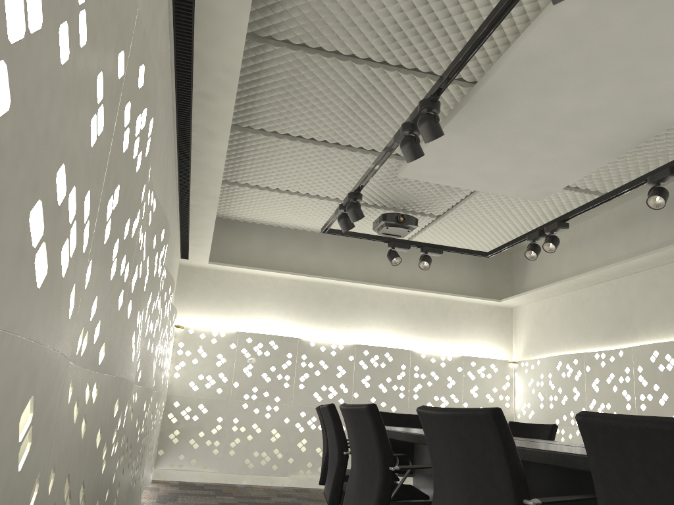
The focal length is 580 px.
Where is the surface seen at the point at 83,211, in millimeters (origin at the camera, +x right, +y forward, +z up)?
(-365, 839, 59)

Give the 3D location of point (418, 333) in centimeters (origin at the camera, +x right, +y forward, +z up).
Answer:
(88, 629, -88)

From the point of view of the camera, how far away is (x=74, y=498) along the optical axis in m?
1.19

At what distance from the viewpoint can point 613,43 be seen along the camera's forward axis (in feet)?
7.31

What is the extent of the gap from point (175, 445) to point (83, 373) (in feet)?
14.8

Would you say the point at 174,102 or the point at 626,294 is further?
the point at 626,294

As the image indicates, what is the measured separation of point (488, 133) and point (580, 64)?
0.68 meters

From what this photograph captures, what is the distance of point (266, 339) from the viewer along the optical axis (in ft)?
18.8

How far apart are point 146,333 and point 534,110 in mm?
2014

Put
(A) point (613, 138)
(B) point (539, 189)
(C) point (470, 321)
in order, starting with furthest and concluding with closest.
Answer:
(C) point (470, 321), (B) point (539, 189), (A) point (613, 138)

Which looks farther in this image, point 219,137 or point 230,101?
point 219,137

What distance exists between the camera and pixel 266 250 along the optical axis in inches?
240

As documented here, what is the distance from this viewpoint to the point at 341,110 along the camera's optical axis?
357 cm

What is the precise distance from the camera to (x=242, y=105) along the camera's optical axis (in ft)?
11.8

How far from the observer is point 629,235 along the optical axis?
496 centimetres

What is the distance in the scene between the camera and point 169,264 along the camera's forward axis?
4.20m

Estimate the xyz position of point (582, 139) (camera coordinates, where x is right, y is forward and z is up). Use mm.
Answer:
(1255, 2979, 576)

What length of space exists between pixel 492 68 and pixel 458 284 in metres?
4.25

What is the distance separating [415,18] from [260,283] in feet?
12.4

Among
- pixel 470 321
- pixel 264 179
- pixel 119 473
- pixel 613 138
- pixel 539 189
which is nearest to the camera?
pixel 119 473

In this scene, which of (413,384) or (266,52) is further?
(413,384)

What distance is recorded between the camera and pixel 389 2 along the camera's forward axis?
8.52ft

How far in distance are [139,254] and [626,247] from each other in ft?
14.7
